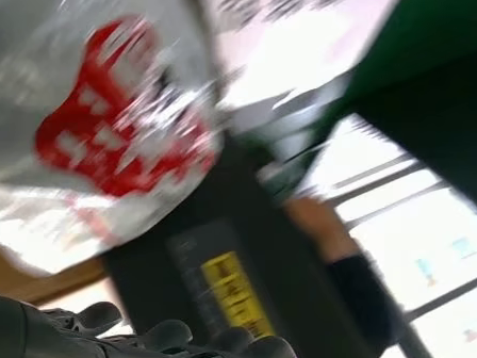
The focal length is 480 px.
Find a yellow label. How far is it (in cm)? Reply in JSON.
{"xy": [223, 272], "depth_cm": 34.6}
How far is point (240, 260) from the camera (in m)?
0.349
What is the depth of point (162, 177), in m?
0.282
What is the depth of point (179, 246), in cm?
35.2
